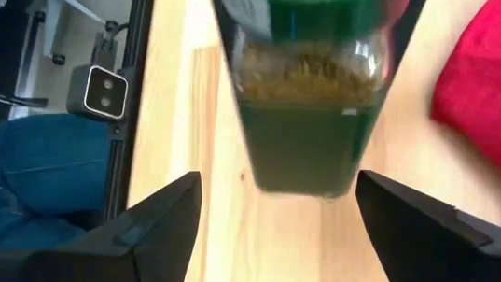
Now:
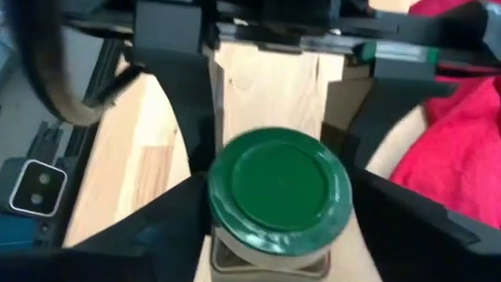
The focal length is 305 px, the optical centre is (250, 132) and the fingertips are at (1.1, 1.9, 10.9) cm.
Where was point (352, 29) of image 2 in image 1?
out of view
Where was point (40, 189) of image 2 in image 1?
[106, 93]
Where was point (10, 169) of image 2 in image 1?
[79, 76]
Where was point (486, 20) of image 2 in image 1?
out of view
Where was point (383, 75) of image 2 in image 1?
out of view
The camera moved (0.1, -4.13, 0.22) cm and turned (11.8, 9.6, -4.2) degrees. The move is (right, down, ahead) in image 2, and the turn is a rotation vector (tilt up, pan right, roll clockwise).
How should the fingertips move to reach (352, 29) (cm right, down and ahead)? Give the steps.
In image 1: out of view, so can't triangulate
Depth by eye ≈ 10.8 cm
Right of the camera = (x - centre x) * depth / focal length = (352 - 250) * 10.8 / 305 = 3.6 cm
Down from the camera = (y - centre y) * depth / focal length = (29 - 132) * 10.8 / 305 = -3.6 cm
From the fingertips = (right, down, depth) - fingertips = (3.6, -3.6, 10.8) - (1.1, 1.9, 10.9) = (2.5, -5.5, -0.1) cm
Between the fingers? no
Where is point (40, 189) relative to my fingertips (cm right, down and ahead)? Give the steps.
In image 1: (106, 93)
Lens distortion: small
Without the rotation = (106, 93) rotated by (-11.8, -9.6, 4.2) degrees = (40, 142)
Shift in y = 142 - 189 = -47 px
Pixels from centre = 142 - 132 = 10 px
Depth = (focal length * move down - pixels from centre * move ahead) / shift = (305 * (-4.13) - 10 * 0.22) / (-47) = (-1259.65 - 2.2) / (-47) = -1261.85 / (-47) = 26.8 cm
Right of the camera ≈ -18.7 cm
Down from the camera ≈ 5.0 cm
From the fingertips = (right, down, depth) - fingertips = (-18.7, 5.0, 26.8) - (1.1, 1.9, 10.9) = (-19.8, 3.1, 15.9) cm
Between the fingers? no
